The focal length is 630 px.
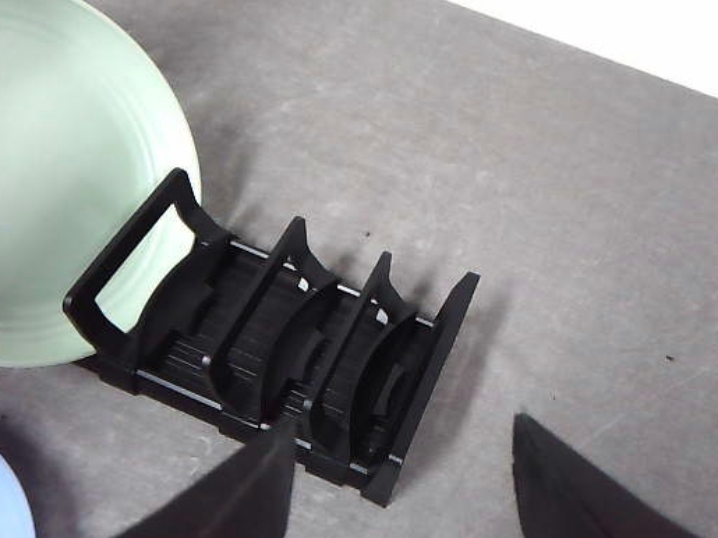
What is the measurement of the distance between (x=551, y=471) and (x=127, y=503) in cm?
30.9

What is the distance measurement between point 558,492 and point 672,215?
0.452 m

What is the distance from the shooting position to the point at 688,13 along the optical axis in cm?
52.2

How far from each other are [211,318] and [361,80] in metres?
0.256

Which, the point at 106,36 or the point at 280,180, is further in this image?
the point at 280,180

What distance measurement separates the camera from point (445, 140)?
1.672ft

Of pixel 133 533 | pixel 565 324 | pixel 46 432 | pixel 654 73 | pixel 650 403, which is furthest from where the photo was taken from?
pixel 654 73

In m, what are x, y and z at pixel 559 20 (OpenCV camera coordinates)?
(0.186, -0.231, 0.580)

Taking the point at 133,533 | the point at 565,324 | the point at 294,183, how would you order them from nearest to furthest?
the point at 133,533
the point at 565,324
the point at 294,183

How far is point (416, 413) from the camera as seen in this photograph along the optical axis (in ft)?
0.983

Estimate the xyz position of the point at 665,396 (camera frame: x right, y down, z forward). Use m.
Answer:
(0.198, 0.083, 0.394)

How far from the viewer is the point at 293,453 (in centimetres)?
11.9

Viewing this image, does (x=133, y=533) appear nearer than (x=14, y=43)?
Yes

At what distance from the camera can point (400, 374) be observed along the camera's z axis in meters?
0.379

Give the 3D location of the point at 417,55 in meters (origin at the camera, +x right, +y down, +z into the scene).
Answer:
(0.053, -0.191, 0.565)

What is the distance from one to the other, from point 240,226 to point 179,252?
5.8 centimetres

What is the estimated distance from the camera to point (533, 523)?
0.338 ft

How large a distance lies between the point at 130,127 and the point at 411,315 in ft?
0.687

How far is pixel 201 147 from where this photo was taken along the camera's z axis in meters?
0.488

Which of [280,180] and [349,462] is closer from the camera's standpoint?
[349,462]

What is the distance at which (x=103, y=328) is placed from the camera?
348mm

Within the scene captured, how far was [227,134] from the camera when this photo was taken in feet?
1.629

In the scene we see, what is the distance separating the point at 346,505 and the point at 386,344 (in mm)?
94
